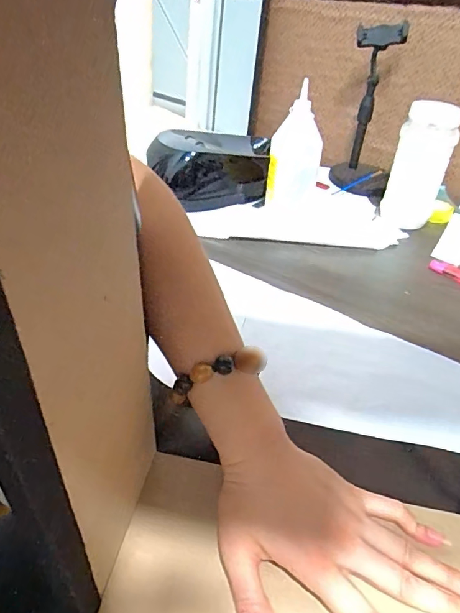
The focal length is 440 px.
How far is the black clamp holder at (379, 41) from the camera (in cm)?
77.7
